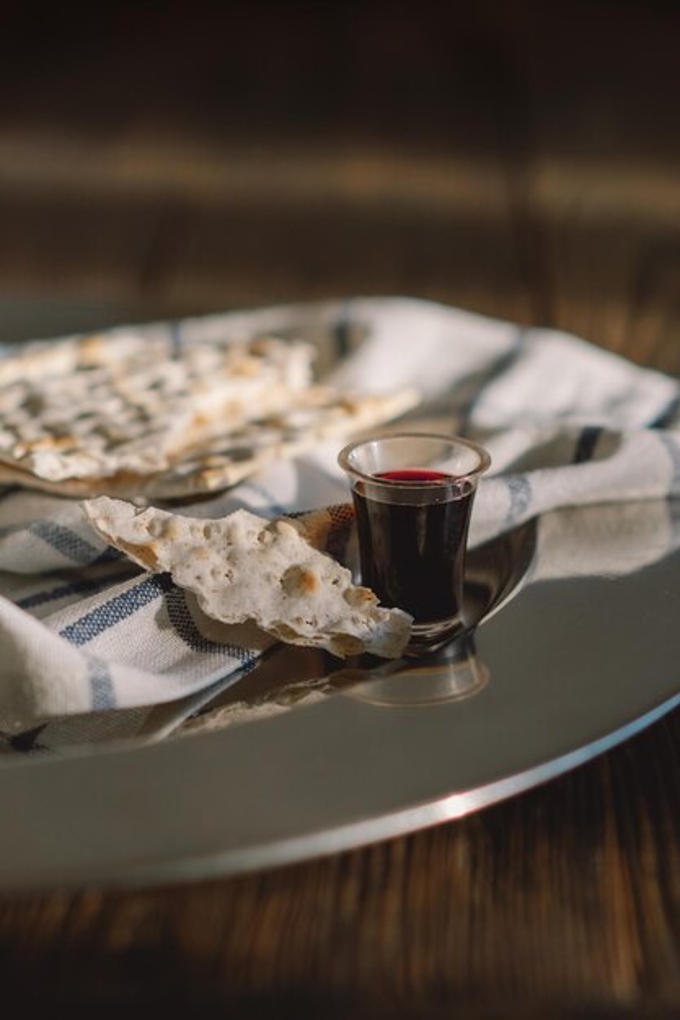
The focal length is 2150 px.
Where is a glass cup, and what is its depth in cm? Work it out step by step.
Position in the image: (416, 525)
Opposite edges: (406, 434), (428, 650)
Span in the image = √((428 − 406)² + (650 − 434)²) = 217 px
Real span ≈ 4.7 cm
Distance = focal length × real span ÷ span in the image = 2150 × 4.7 ÷ 217 = 46.6 cm
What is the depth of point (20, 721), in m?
0.419
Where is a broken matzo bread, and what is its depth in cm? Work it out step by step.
Position in the image: (256, 575)
Opposite edges: (83, 504), (406, 637)
Span in the image = √((406 − 83)² + (637 − 504)²) = 349 px
Real span ≈ 7.3 cm
Distance = focal length × real span ÷ span in the image = 2150 × 7.3 ÷ 349 = 45.0 cm
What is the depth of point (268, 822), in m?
0.371
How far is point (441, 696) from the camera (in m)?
0.407
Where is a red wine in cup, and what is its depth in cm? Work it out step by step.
Position in the image: (415, 548)
Opposite edges: (400, 471), (428, 621)
Span in the image = √((428 − 400)² + (621 − 471)²) = 153 px
Real span ≈ 3.2 cm
Distance = focal length × real span ÷ span in the image = 2150 × 3.2 ÷ 153 = 45.0 cm
